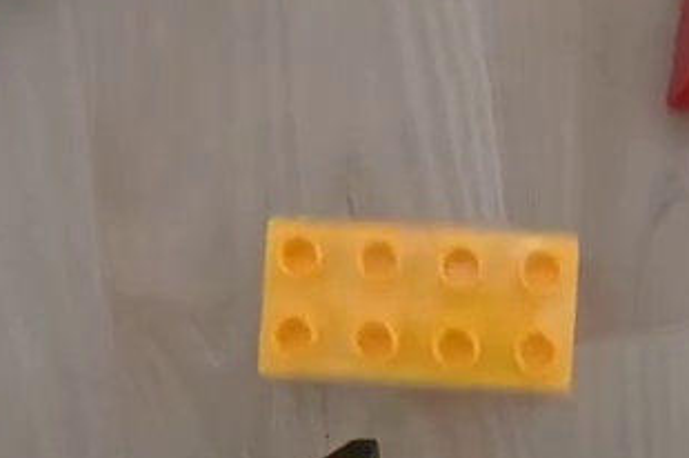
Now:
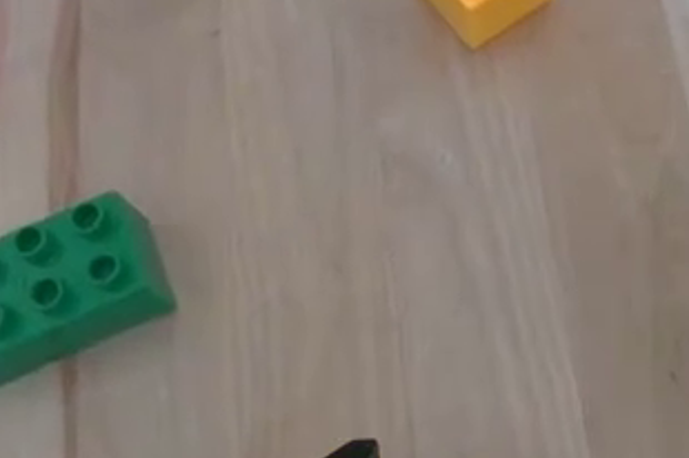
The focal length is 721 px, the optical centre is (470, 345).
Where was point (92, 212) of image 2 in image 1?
out of view
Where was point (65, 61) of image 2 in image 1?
out of view
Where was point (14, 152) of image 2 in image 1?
out of view
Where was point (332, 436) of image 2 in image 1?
[196, 126]
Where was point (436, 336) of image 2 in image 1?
[322, 8]
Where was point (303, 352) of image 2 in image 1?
[158, 23]
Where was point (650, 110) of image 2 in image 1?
out of view
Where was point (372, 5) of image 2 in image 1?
out of view
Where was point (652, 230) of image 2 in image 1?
out of view
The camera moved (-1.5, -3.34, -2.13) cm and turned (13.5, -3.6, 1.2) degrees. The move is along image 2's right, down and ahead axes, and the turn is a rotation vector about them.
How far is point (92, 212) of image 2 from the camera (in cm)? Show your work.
In image 1: out of view, so can't triangulate
Depth ≈ 19.2 cm
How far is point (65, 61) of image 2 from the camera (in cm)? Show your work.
In image 1: out of view, so can't triangulate
Depth ≈ 22.7 cm
